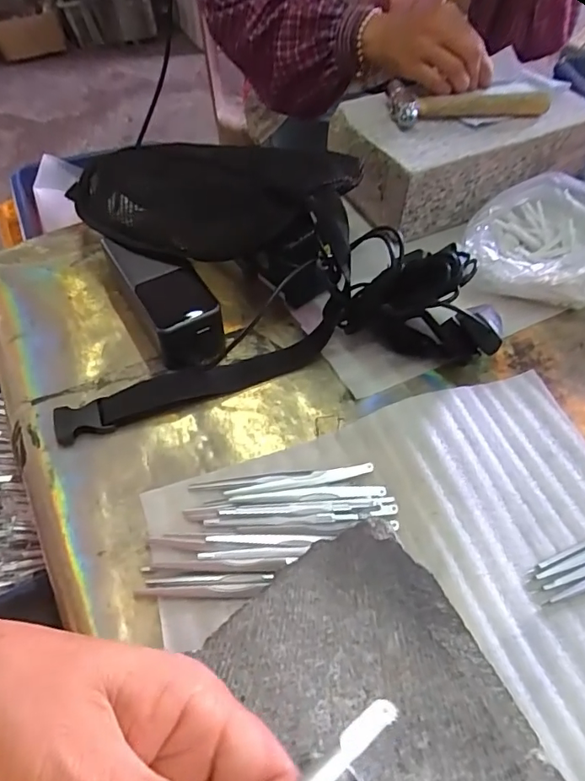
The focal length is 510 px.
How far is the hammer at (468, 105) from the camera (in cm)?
50.1
